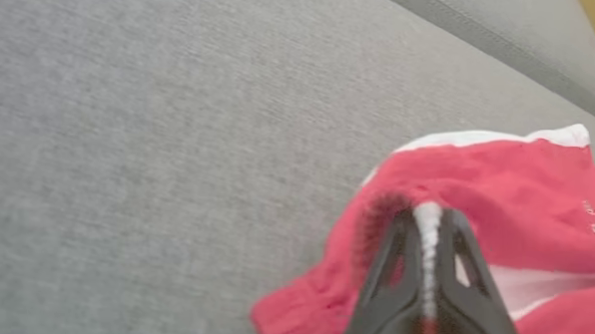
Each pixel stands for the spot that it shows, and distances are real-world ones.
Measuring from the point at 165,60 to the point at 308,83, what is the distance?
6.2 centimetres

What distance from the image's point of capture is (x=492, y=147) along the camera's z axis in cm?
23.9

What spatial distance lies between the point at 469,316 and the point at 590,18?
36.95 inches

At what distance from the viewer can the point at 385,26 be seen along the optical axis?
0.317 meters

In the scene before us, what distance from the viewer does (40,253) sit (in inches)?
5.80

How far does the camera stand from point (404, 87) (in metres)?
0.272

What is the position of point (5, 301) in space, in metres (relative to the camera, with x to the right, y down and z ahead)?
(-0.070, 0.033, 0.138)

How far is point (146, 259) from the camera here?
15.6cm

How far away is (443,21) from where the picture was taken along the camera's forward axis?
52.1cm

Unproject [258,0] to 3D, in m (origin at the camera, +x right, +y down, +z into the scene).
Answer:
(-0.018, -0.085, 0.263)

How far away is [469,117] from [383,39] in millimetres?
72

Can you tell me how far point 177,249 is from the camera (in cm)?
16.1

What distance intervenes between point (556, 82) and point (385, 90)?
0.415 meters

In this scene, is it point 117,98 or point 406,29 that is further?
point 406,29

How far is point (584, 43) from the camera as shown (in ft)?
2.050

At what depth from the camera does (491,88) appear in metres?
0.330

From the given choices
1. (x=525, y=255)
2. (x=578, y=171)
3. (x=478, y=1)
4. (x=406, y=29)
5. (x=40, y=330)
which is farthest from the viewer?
(x=478, y=1)

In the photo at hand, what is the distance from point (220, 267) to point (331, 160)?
7.0cm

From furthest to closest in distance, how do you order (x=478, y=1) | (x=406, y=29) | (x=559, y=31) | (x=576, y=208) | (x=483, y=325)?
(x=559, y=31)
(x=478, y=1)
(x=406, y=29)
(x=576, y=208)
(x=483, y=325)

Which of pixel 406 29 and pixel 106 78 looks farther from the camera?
pixel 406 29

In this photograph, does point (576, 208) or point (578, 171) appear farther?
point (578, 171)

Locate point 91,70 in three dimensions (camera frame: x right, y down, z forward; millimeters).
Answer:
(-68, -33, 190)

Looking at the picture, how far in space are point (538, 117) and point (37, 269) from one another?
0.318m
